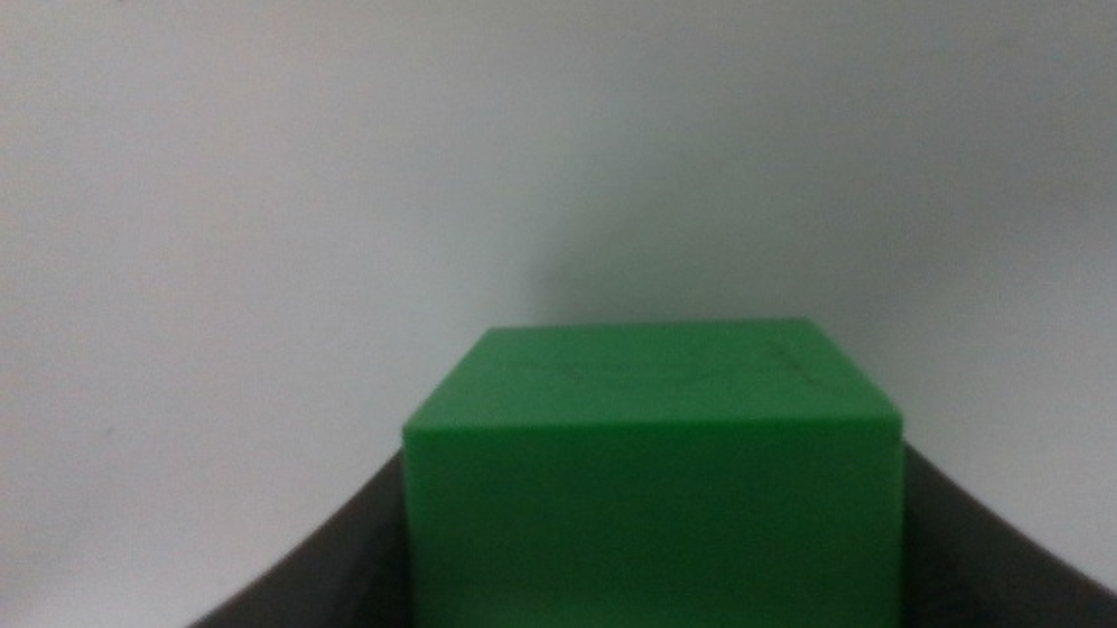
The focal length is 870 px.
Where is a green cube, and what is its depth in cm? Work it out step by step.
Pixel: (654, 462)
Edges: (404, 474), (901, 474)
Apparent size = 901 - 404 = 497 px
Actual size ≈ 5.4 cm
Depth = focal length · actual size / apparent size = 870 · 5.4 / 497 = 9.5 cm
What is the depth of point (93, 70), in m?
0.148
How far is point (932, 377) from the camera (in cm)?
15.6
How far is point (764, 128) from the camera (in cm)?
15.2
